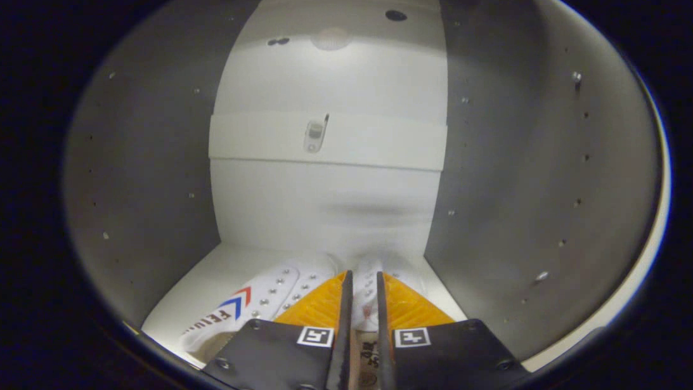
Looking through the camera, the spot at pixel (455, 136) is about 21.2 cm away.
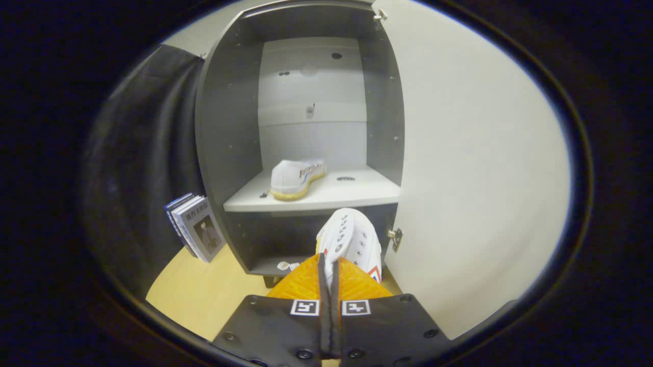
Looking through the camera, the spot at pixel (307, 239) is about 45.8 cm away.
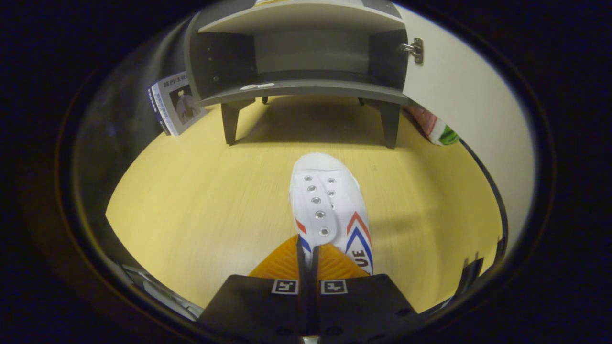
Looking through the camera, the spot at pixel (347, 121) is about 37.5 cm away.
